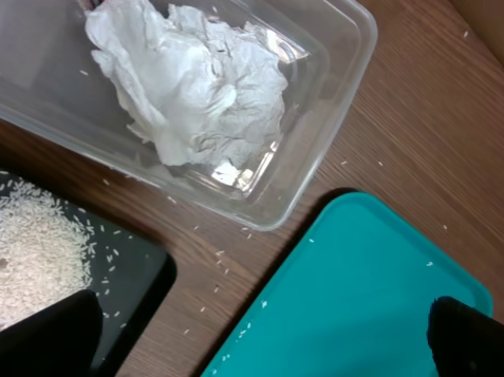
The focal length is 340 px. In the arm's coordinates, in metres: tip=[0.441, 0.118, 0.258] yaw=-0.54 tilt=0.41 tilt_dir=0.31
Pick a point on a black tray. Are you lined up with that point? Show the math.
Black tray: pixel (142, 277)
Where the gripper would land: (193, 182)
Offset right in the picture ≈ -0.053 m
Offset up in the picture ≈ -0.095 m
Picture right, in the arm's axes = (cos(yaw), sin(yaw)) = (cos(-0.54), sin(-0.54)) = (0.858, -0.514)
Picture up, in the arm's axes = (-sin(yaw), cos(yaw)) = (0.514, 0.858)
Move = offset right × picture right + offset up × picture up = -0.053 × (0.858, -0.514) + (-0.095) × (0.514, 0.858) = (-0.094, -0.054) m
Target = tip + move = (0.441, 0.118) + (-0.094, -0.054) = (0.347, 0.064) m
Length of the move = √((-0.094)² + (-0.054)²) = 0.108 m
Lined up (within 0.02 m)? 0.108 ≥ 0.02, so no
